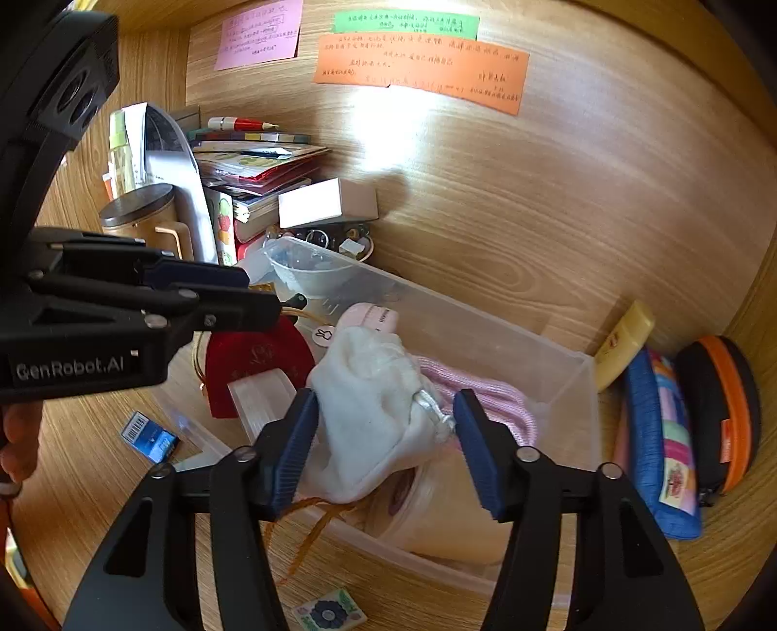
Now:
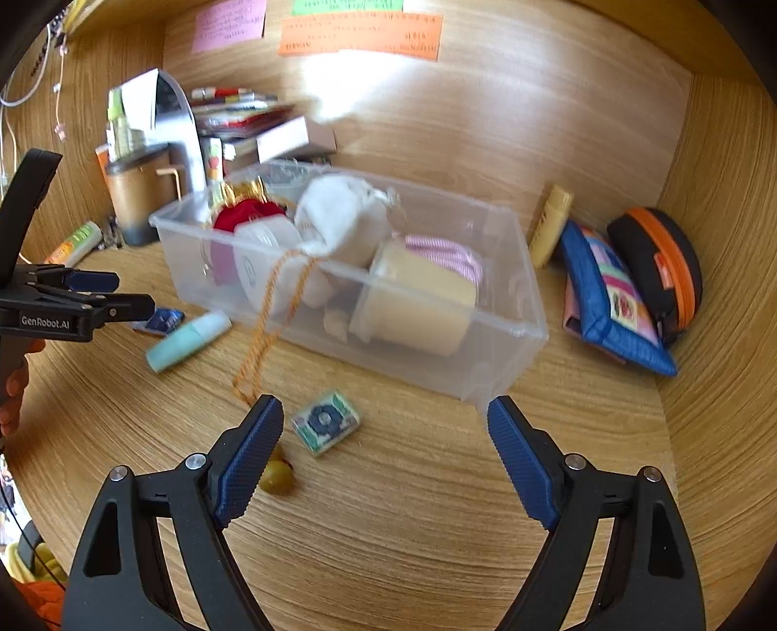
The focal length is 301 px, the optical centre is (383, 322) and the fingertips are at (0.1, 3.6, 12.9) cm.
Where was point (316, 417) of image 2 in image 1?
[320, 613]
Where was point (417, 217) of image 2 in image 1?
[469, 346]
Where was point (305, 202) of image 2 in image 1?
[322, 398]
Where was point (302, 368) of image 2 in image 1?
[309, 544]
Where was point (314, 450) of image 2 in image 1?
out of view
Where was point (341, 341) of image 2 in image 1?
[355, 526]
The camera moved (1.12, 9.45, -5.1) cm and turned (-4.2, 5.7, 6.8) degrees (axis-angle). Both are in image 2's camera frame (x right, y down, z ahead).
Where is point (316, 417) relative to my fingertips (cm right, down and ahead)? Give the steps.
In image 1: (320, 613)
Lens distortion: too large to triangulate
Depth ≈ 15.7 cm
Right of the camera ≈ -3.7 cm
Down from the camera ≈ 5.2 cm
From the fingertips = (right, down, depth) - fingertips = (-3.7, 5.2, 15.7) - (0.1, 3.6, 12.9) = (-3.8, 1.6, 2.8) cm
Between the fingers? no
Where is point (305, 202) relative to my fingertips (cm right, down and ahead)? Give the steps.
In image 1: (322, 398)
Lens distortion: small
Corrected for the turn = (322, 398) rotated by (4.2, -5.7, -6.8) degrees = (300, 385)
Shift in y = 385 - 202 = 183 px
Pixels from centre = 385 - 322 = 63 px
Depth = (focal length × move down - pixels from centre × move ahead) / shift = (301 × 9.45 - 63 × (-5.1)) / 183 = (2844.45 - (-321.3)) / 183 = 3165.75 / 183 = 17.3 cm
Right of the camera ≈ -4.9 cm
Down from the camera ≈ -7.5 cm
From the fingertips = (right, down, depth) - fingertips = (-4.9, -7.5, 17.3) - (0.1, 3.6, 12.9) = (-5.0, -11.1, 4.4) cm
Between the fingers? no
